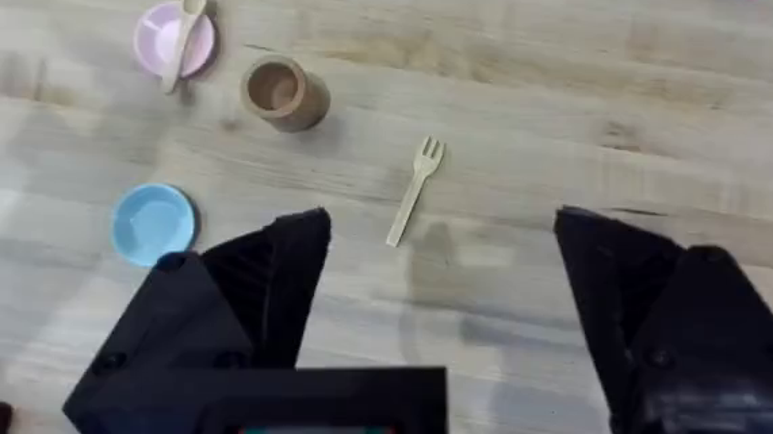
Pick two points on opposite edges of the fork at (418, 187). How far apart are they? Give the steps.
Physical size ≈ 10.6 cm
Edges: (400, 242), (436, 138)
Size in the image = sqrt((436 - 400)^2 + (242 - 138)^2) = 110 px
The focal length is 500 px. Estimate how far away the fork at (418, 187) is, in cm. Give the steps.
Distance from the camera = focal length * physical size / size in the image = 500 * 10.6 / 110 = 48.2 cm
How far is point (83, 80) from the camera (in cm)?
49.6
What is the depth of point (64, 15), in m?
0.504
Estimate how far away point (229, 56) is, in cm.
49.7
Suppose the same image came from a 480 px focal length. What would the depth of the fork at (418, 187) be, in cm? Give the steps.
Distance from the camera = focal length * physical size / size in the image = 480 * 10.6 / 110 = 46.3 cm
